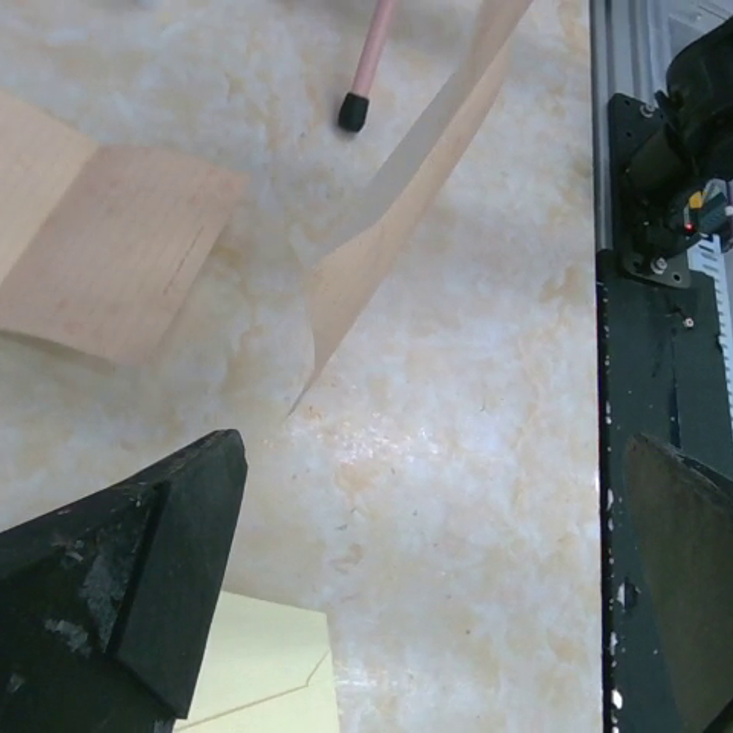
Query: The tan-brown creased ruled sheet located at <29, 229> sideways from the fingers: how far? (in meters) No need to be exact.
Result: 0.23 m left
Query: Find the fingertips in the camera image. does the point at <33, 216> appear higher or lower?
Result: higher
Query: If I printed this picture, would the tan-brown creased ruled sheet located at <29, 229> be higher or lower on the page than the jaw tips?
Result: higher
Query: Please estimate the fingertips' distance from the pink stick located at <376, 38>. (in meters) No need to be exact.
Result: 0.41 m
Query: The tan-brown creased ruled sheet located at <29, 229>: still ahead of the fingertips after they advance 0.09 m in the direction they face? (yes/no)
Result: yes
